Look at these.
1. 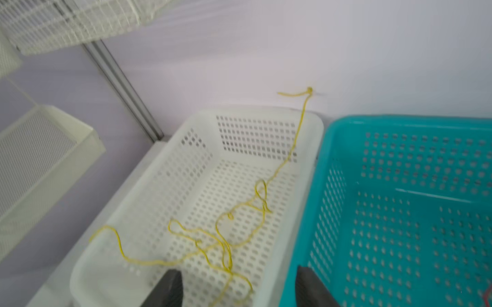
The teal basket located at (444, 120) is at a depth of 292 mm.
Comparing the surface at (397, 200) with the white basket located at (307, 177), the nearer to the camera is the white basket located at (307, 177).
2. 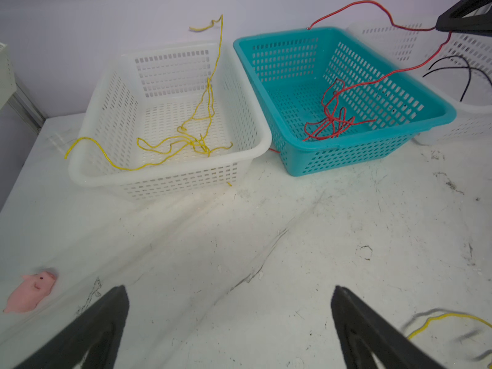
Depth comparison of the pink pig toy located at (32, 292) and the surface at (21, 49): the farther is the surface at (21, 49).
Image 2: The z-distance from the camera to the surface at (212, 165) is 254 mm.
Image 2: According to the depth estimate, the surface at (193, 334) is 240 mm from the camera.
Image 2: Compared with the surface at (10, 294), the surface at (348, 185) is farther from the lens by 138 mm.
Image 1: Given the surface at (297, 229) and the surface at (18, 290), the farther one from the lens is the surface at (18, 290).
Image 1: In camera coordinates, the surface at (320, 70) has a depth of 331 mm.
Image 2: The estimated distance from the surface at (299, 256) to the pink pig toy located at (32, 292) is 341 mm.
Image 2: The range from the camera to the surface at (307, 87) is 545 mm.
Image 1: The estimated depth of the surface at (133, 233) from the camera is 364 mm.
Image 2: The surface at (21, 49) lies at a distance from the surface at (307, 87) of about 638 mm.
